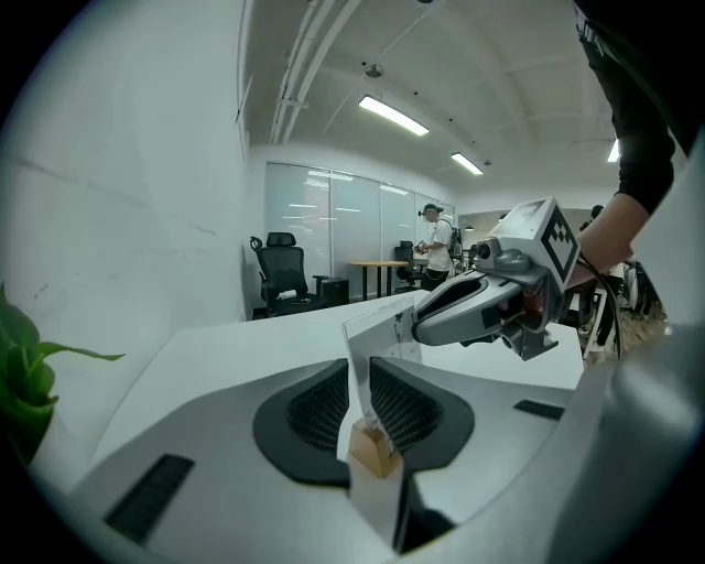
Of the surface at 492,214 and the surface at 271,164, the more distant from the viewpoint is the surface at 492,214.
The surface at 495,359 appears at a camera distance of 0.9 feet.
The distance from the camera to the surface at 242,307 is 5.0 feet.
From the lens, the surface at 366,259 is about 10.4 feet away.
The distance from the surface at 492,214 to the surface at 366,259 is 14.1 feet.
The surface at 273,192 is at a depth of 7.1 feet.
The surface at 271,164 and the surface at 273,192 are 1.5 feet apart.
